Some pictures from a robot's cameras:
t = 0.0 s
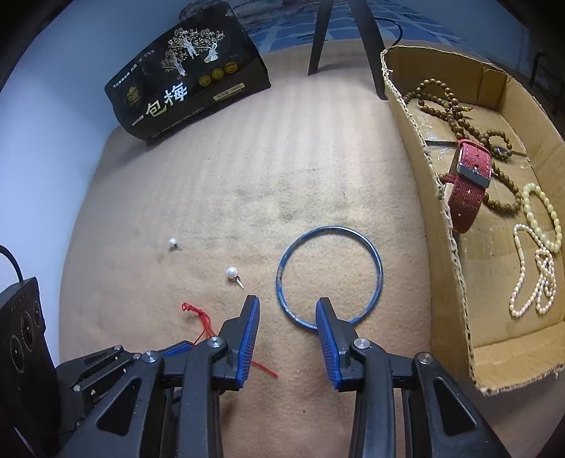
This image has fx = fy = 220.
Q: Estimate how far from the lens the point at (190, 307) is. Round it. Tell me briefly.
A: It's about 0.16m away.
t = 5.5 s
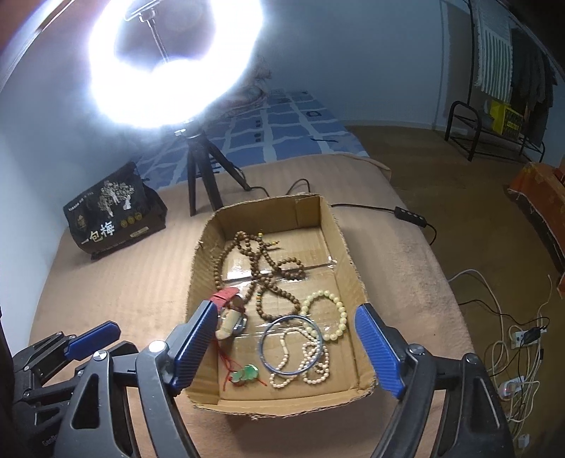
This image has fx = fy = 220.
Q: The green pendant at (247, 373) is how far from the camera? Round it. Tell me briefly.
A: 0.20m, roughly.
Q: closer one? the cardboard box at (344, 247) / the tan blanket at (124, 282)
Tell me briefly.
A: It's the cardboard box.
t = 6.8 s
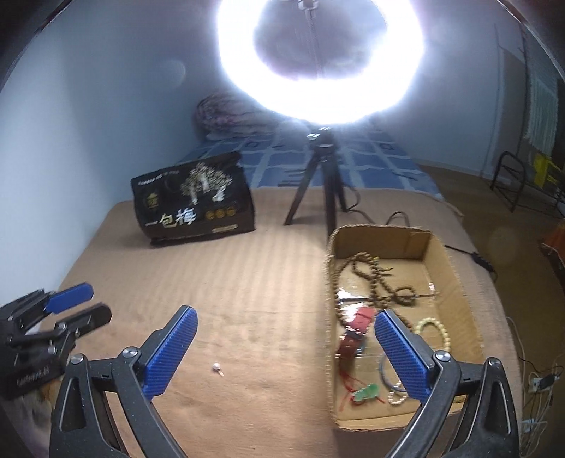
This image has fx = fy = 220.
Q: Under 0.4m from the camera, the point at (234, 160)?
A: yes
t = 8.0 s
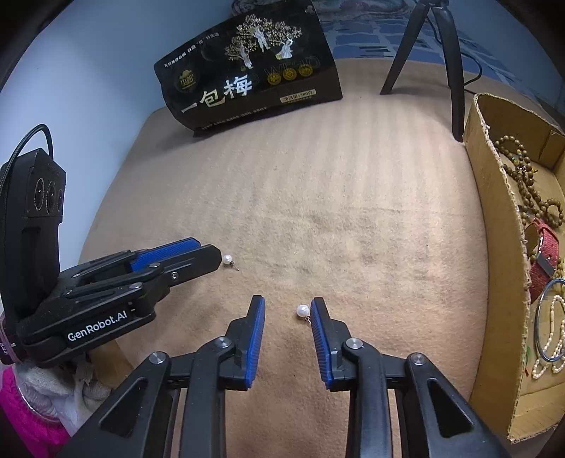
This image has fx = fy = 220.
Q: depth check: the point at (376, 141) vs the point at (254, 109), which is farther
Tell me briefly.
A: The point at (254, 109), by depth.
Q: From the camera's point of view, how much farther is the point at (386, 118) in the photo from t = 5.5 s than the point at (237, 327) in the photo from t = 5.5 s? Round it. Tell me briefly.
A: Around 1.16m, I think.
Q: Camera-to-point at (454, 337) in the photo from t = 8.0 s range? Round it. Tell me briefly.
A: About 0.10m from the camera.
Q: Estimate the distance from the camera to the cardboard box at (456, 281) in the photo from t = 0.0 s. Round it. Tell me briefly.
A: Around 0.06m.
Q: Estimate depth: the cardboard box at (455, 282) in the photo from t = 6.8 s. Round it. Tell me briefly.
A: Depth: 0.22m.
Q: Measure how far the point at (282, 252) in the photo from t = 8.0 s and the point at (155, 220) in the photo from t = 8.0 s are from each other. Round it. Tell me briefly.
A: I get 0.19m.
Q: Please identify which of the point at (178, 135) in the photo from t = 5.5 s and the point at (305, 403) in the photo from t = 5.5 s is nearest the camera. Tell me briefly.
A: the point at (305, 403) in the photo from t = 5.5 s
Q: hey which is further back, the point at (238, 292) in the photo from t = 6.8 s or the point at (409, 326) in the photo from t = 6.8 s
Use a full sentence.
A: My answer is the point at (238, 292) in the photo from t = 6.8 s.
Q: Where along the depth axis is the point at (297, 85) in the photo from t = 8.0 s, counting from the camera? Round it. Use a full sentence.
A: The point at (297, 85) in the photo from t = 8.0 s sits about 0.21m away.
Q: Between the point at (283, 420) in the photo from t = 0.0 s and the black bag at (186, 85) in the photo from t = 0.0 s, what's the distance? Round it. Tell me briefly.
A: That's roughly 0.38m.
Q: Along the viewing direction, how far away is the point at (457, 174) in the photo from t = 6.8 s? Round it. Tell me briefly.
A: 1.31m.
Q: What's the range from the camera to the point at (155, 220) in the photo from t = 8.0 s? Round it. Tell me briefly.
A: Somewhere near 0.26m.
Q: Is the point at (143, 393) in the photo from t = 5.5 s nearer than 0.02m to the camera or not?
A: no
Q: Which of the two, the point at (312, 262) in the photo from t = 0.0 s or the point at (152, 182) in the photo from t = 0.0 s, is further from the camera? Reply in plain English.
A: Farther: the point at (152, 182) in the photo from t = 0.0 s
